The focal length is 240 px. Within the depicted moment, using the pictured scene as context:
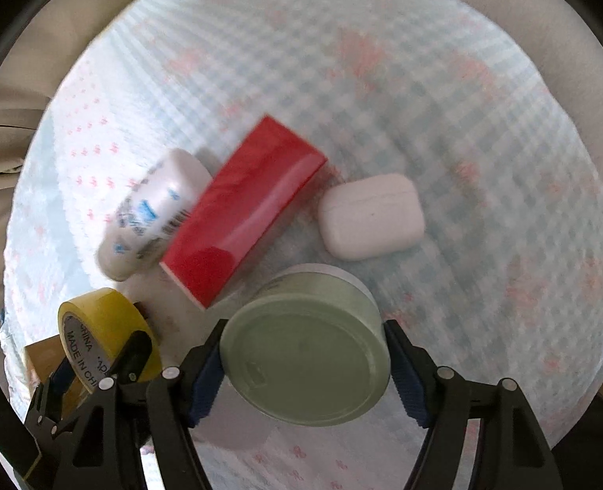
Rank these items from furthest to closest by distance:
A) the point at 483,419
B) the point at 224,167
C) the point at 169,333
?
the point at 169,333, the point at 224,167, the point at 483,419

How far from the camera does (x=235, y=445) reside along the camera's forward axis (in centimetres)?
14.6

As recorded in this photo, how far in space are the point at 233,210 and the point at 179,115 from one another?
0.376 ft

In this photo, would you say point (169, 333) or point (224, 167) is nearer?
point (224, 167)

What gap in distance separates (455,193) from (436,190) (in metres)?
0.012

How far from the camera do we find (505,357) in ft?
0.339

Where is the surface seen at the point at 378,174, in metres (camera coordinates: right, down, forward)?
(0.041, -0.037, 0.120)

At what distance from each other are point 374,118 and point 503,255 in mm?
110

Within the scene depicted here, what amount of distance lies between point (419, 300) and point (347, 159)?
0.085 m

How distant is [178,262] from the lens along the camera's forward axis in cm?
10.7

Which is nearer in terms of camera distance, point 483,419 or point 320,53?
point 483,419

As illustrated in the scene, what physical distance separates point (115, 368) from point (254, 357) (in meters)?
0.079

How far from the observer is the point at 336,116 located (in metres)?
0.124

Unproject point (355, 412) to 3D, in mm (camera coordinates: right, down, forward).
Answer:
(22, 69, 81)

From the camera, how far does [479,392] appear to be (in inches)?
2.19

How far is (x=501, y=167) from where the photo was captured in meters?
0.104

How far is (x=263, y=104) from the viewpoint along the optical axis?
133 millimetres

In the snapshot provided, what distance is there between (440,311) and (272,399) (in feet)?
0.322

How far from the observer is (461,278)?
0.112 m

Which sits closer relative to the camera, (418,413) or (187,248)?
(418,413)

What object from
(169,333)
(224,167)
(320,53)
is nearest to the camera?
(224,167)

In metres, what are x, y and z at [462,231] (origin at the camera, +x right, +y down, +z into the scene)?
(0.087, -0.009, 0.112)

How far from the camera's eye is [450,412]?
1.87 inches
